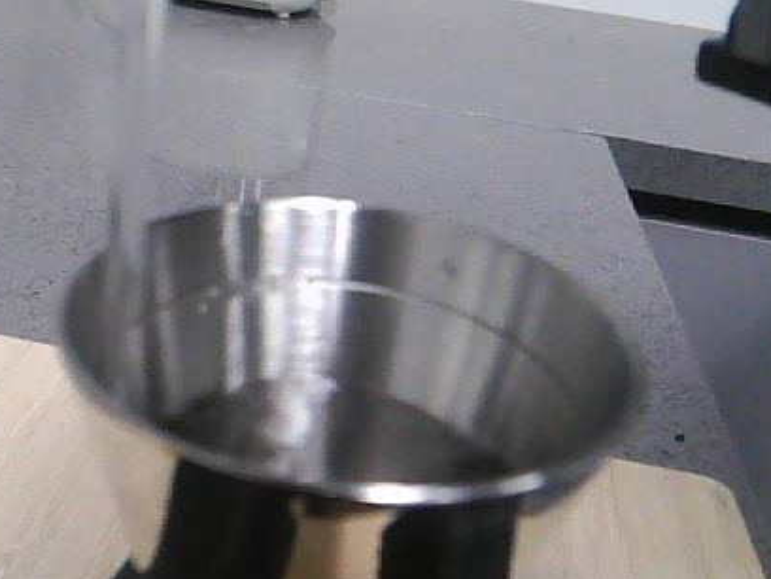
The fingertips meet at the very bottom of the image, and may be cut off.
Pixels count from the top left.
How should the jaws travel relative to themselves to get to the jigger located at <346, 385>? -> right: 0.5cm, up: 2.6cm, back: 0.0cm
